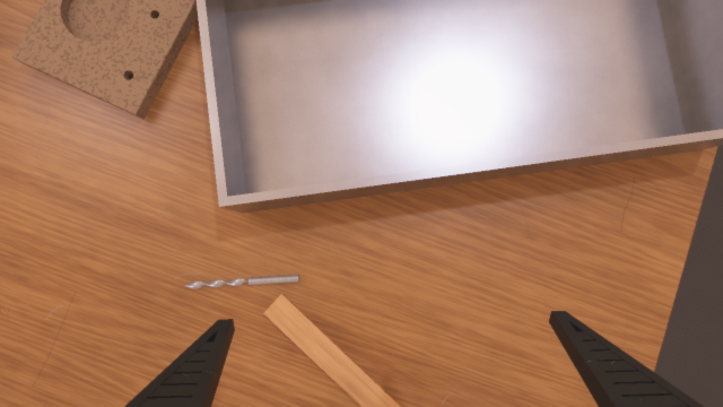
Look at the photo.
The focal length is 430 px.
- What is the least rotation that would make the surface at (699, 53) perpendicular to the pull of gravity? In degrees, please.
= 90
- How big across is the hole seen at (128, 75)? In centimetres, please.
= 0.6
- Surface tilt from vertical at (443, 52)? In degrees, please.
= 90
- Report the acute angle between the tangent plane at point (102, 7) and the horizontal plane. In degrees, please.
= 0
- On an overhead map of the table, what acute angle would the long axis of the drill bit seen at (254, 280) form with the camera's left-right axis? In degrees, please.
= 4
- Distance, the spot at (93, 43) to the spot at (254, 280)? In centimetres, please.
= 18.0
